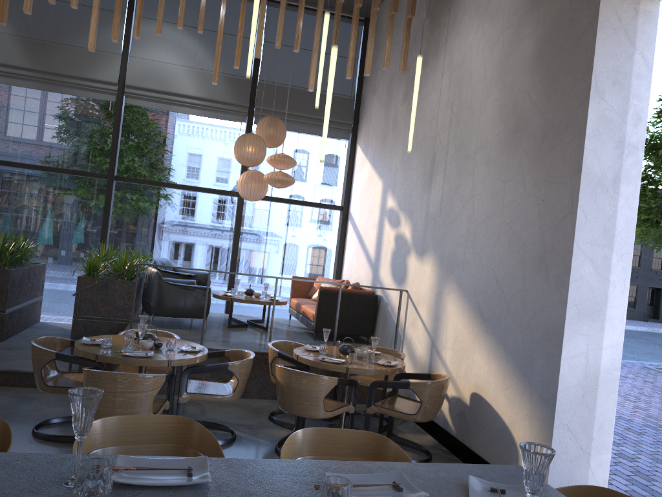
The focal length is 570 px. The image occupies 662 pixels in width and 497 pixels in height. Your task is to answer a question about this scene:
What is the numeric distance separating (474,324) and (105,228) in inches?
247

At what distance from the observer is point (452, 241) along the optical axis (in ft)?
19.4

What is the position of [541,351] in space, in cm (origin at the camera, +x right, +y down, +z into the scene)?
(156, 76, 425)

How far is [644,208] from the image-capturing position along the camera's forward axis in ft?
39.5

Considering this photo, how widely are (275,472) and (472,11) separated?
18.6 feet

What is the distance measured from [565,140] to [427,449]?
9.69ft

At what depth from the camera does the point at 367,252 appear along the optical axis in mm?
8677

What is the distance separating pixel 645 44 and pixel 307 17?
6737mm

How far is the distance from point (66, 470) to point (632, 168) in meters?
4.07

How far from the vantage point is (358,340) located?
8238mm

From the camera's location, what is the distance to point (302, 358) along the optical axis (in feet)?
17.3

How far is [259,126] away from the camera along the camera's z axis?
27.9 ft

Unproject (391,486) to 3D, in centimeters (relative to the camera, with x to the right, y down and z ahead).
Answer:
(17, 66, 159)

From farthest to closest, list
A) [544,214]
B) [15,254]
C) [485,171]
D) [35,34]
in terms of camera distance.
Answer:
[35,34], [15,254], [485,171], [544,214]

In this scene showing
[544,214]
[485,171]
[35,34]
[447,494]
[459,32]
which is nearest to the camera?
[447,494]

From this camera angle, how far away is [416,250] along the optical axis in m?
6.82

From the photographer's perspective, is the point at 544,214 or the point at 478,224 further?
the point at 478,224

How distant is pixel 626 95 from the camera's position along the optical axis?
162 inches

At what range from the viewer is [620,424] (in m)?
7.47

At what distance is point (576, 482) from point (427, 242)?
308cm

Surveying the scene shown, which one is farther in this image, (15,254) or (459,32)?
(15,254)

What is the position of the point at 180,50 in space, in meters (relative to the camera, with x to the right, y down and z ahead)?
(-2.44, -3.21, 9.31)

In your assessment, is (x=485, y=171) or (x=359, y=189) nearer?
(x=485, y=171)
